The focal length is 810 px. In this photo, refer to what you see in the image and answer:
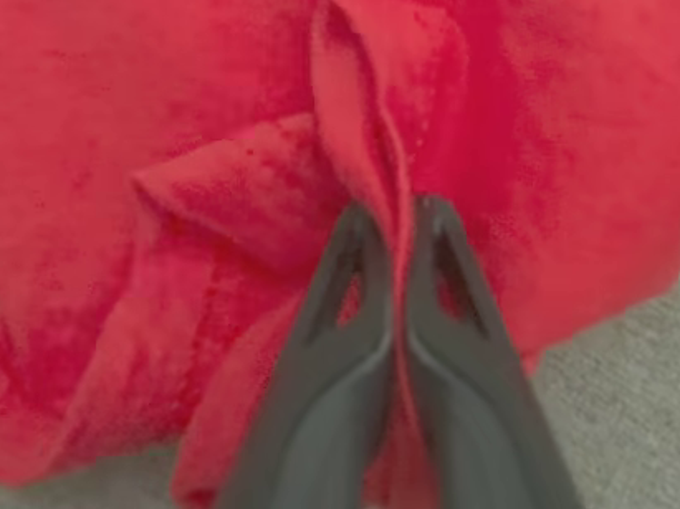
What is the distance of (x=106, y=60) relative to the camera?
0.433ft

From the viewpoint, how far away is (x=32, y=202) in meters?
0.136

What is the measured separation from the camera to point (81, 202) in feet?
0.444

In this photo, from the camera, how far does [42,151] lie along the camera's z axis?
0.445 ft

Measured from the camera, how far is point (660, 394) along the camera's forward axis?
0.147 metres
